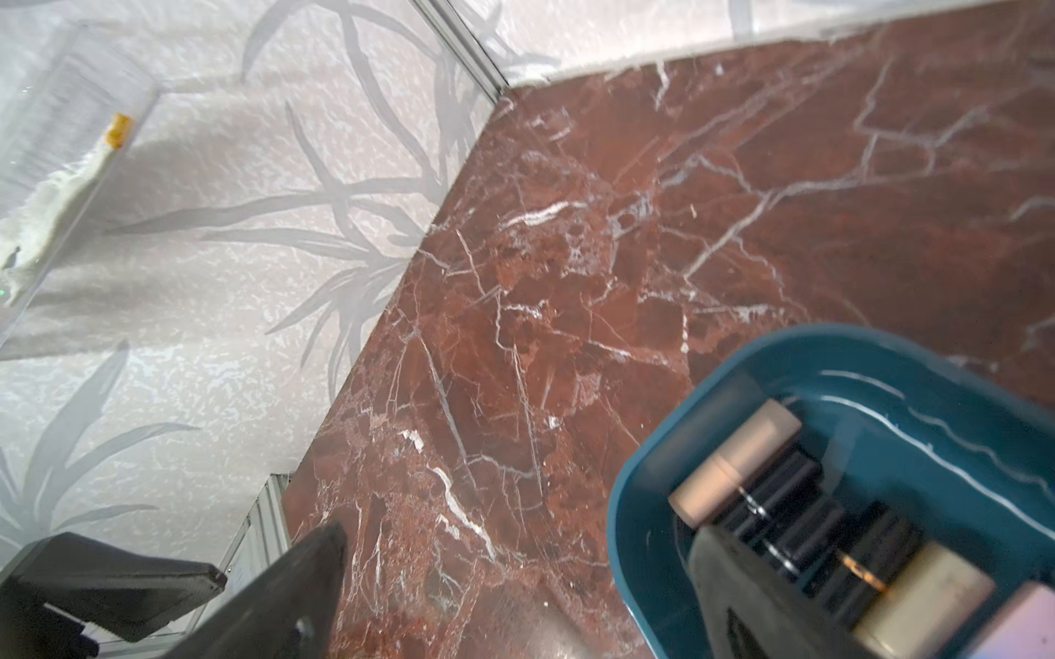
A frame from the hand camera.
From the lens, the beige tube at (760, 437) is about 21 cm away.
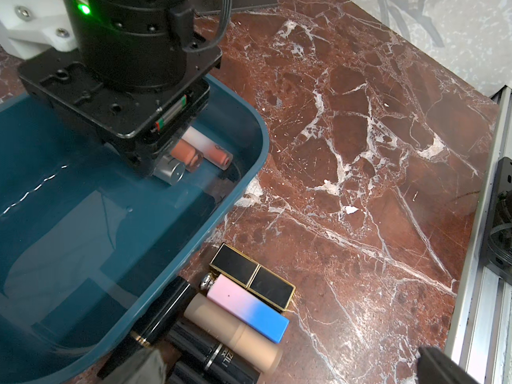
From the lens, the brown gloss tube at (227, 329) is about 21 cm away.
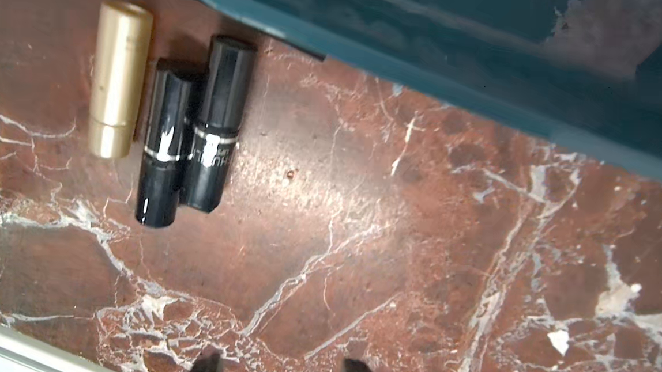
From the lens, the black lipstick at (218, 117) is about 17 cm away.
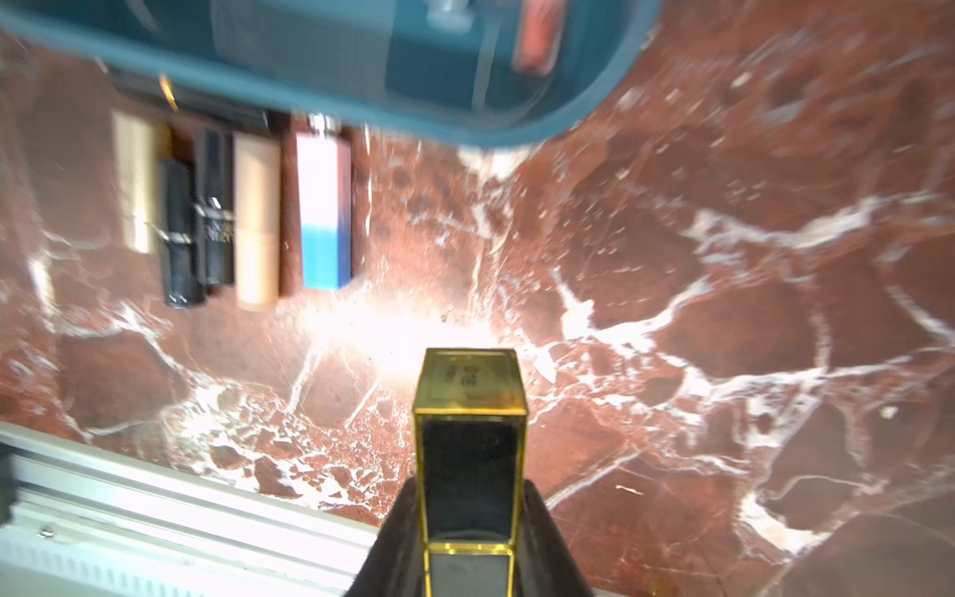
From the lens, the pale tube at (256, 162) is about 17 cm away.
